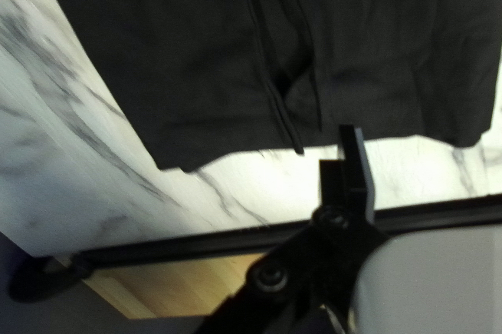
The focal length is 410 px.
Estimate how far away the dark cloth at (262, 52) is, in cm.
23.6
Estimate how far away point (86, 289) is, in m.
0.532
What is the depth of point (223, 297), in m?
0.470
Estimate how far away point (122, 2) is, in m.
0.224
